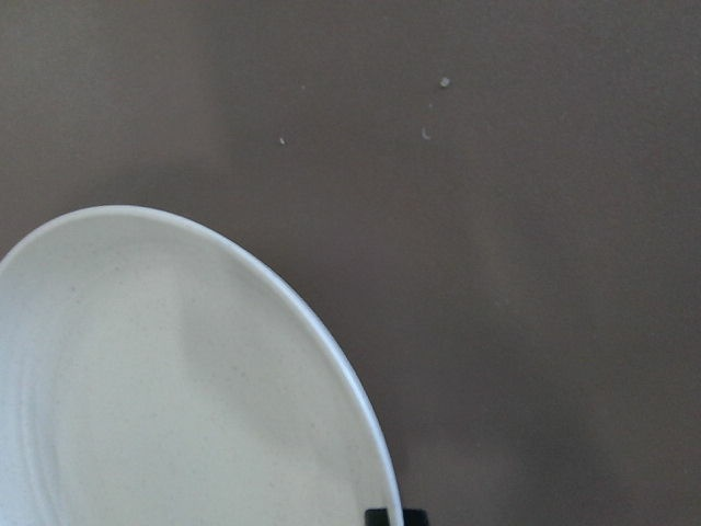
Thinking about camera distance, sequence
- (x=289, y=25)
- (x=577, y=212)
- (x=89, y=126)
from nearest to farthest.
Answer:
(x=577, y=212)
(x=289, y=25)
(x=89, y=126)

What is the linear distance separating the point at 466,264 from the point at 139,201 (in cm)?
13.4

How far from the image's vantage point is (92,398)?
0.728 ft

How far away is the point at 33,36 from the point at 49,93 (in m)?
0.026

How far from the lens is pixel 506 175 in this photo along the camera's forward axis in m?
0.158

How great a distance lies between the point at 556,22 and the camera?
0.486 ft

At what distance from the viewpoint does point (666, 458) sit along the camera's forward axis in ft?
0.493

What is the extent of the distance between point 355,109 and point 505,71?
0.049 m

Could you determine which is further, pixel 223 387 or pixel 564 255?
pixel 223 387

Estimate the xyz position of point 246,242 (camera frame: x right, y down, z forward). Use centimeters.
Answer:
(-4.0, -0.7, 19.2)

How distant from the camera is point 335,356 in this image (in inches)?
6.79

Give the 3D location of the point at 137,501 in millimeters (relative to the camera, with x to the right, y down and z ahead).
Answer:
(-93, 104, 218)

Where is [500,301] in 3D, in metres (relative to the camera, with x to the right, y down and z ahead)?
(0.047, 0.013, 0.162)

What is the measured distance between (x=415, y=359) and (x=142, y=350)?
0.371 ft

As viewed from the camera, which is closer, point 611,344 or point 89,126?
point 611,344

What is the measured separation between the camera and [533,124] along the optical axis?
15.3cm

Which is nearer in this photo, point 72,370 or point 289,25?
point 289,25

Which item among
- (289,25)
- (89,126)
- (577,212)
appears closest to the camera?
(577,212)

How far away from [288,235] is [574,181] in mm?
97

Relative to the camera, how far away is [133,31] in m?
0.200

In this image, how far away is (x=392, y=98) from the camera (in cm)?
16.7

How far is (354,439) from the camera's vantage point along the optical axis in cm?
17.5

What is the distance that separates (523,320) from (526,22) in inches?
3.57
